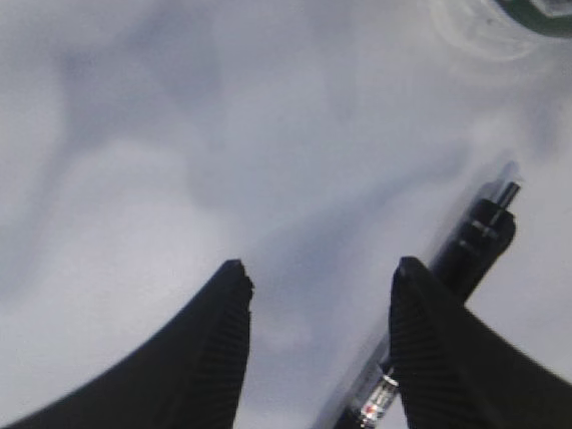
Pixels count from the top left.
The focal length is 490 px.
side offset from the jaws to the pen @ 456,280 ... 1.8 inches to the right
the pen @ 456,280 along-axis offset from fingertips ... 1.3 inches
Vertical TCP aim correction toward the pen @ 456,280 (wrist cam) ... Down
